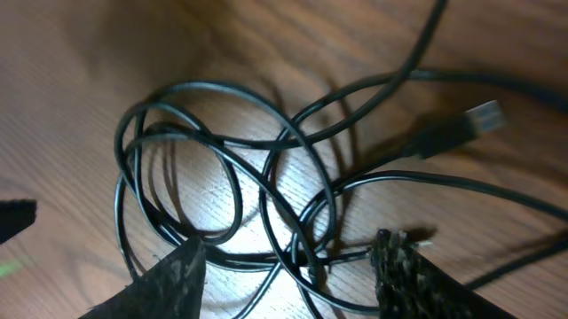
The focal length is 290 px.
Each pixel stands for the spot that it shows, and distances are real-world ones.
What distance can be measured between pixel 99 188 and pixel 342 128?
0.19 meters

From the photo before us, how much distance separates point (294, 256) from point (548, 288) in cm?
12.4

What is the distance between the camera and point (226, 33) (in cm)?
16.9

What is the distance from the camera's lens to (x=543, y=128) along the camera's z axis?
127 mm

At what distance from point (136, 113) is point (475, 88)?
201 millimetres

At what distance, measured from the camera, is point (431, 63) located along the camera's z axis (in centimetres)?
13.7

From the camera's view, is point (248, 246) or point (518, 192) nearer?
point (518, 192)

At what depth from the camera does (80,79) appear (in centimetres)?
21.4

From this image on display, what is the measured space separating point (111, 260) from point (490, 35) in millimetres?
291

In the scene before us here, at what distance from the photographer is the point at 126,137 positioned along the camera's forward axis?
20.7cm

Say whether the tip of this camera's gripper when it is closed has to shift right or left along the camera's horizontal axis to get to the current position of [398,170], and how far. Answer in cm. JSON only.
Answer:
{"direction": "right", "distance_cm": 6.1}

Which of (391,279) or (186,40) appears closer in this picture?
(391,279)

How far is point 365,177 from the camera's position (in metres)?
0.15

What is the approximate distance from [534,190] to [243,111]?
0.497ft

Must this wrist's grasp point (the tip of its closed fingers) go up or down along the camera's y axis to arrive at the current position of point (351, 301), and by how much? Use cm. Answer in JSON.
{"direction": "down", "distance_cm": 5.0}

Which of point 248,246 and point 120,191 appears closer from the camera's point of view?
point 248,246

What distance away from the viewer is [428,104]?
14.0 centimetres

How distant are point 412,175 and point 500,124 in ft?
0.15

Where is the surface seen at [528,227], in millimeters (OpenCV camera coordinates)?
(116, 32, 134)

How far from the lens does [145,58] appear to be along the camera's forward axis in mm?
191

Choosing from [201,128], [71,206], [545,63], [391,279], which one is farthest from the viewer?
[71,206]

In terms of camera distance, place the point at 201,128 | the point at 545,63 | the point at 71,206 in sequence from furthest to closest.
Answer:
the point at 71,206 > the point at 201,128 > the point at 545,63

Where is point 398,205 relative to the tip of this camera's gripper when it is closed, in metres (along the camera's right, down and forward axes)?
(0.062, -0.010, 0.057)

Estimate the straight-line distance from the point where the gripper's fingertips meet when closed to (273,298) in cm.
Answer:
10.7

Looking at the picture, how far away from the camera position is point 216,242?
0.629 ft

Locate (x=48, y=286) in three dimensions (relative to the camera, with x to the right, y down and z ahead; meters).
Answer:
(-0.219, 0.121, 0.268)

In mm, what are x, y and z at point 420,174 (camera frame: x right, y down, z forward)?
(70, 8, 145)
